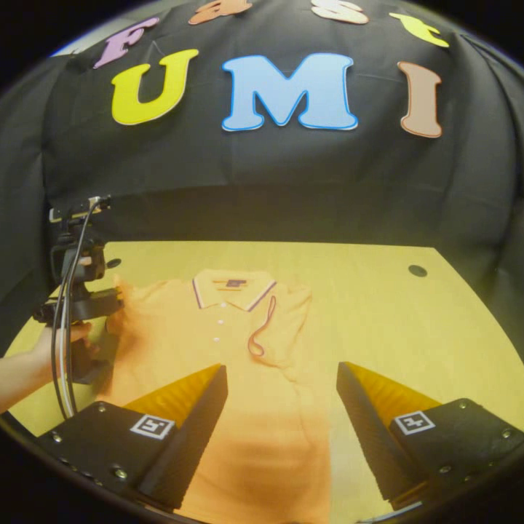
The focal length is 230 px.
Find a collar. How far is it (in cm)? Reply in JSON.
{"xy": [212, 279], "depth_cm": 48.4}
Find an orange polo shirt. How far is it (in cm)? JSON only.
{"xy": [225, 319], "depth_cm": 39.5}
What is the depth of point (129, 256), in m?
0.579
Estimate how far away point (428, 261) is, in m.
0.567
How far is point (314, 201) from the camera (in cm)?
61.3
